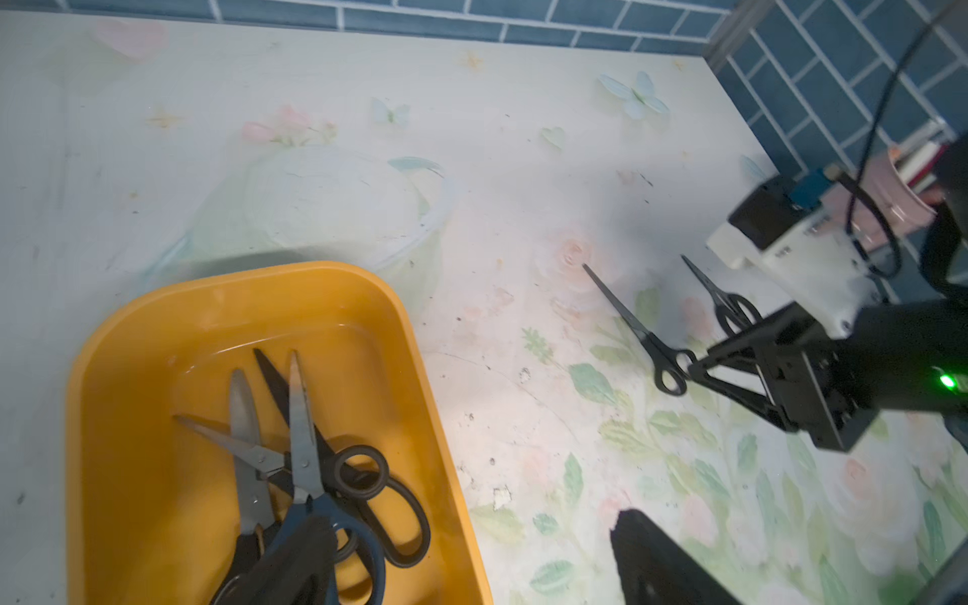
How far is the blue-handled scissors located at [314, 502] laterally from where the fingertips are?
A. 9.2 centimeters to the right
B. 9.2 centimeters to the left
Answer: B. 9.2 centimeters to the left
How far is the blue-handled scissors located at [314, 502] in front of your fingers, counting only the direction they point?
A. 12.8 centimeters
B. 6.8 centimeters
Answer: B. 6.8 centimeters
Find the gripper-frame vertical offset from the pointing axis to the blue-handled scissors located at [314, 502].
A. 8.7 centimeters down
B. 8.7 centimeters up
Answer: A. 8.7 centimeters down
